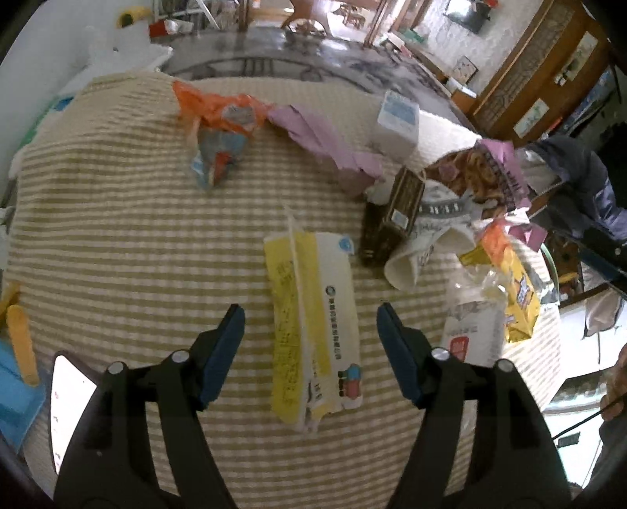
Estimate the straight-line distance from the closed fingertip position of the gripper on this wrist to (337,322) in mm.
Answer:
20

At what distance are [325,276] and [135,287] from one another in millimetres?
138

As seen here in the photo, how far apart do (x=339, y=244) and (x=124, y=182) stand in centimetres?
20.1

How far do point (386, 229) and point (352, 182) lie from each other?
2.28 inches

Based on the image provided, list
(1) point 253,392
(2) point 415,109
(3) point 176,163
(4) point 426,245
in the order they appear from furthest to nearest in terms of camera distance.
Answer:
(2) point 415,109 > (3) point 176,163 > (4) point 426,245 > (1) point 253,392

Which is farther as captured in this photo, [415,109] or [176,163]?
[415,109]

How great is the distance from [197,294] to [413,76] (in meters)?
0.622

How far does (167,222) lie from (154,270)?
4.0 cm

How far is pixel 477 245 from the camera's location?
191 millimetres

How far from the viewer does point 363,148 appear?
252mm

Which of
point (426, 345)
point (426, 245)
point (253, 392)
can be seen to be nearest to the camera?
point (426, 345)

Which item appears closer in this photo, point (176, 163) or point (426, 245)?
point (426, 245)

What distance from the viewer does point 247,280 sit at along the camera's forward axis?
0.538 ft

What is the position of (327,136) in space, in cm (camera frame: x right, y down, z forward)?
(1.3, -8.7, 18.0)

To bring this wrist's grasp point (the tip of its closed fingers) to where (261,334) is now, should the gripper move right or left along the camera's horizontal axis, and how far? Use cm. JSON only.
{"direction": "left", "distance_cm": 3.4}

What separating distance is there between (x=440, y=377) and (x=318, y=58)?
494mm

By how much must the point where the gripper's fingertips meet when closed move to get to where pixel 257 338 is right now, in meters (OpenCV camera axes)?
(-0.036, 0.027, 0.018)

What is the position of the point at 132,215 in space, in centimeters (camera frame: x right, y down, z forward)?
(-15.0, -2.5, 16.0)

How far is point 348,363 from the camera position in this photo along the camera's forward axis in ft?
0.436

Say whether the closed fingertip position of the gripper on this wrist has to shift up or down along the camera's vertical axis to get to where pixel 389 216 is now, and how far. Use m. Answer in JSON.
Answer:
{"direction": "up", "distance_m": 0.054}

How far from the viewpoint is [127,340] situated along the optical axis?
12.3cm

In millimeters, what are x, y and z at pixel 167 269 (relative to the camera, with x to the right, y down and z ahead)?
(-104, 18, 152)

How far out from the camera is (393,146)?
0.788 ft

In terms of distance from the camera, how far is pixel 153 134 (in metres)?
0.190

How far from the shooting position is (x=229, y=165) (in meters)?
0.185

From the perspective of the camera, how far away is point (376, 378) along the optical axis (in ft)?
0.504
